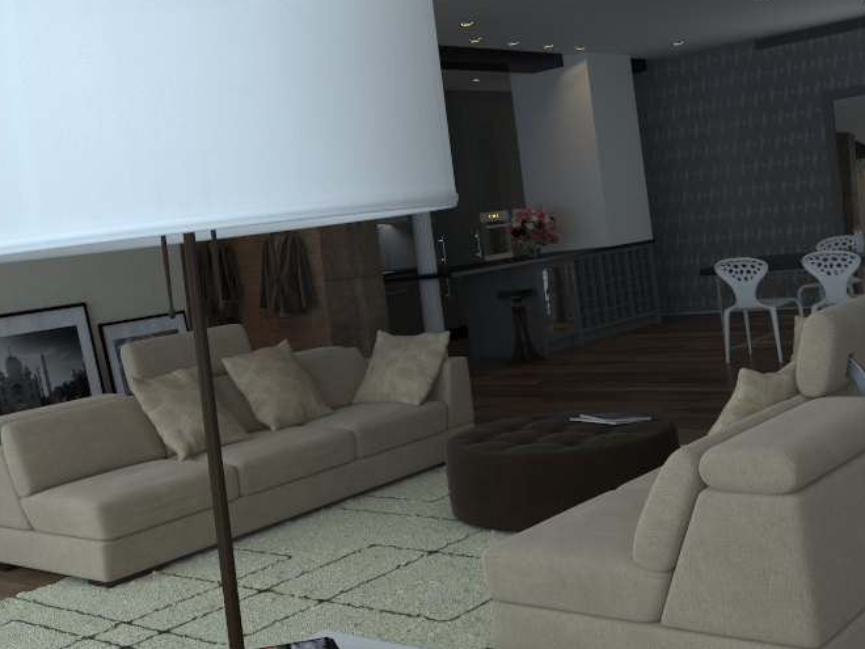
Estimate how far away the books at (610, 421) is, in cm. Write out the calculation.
Opposite edges: (570, 418), (649, 421)
Physical size ≈ 36.5 cm
Size in the image = √((649 − 570)² + (421 − 418)²) = 79 px
Focal length ≈ 1160 px
Distance = focal length × physical size ÷ size in the image = 1160 × 36.5 ÷ 79 = 535.9 cm
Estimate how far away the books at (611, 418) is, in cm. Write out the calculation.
Opposite edges: (570, 419), (652, 419)
Physical size ≈ 37.5 cm
Size in the image = 652 − 570 = 82 px
Distance = focal length × physical size ÷ size in the image = 1160 × 37.5 ÷ 82 = 530.5 cm
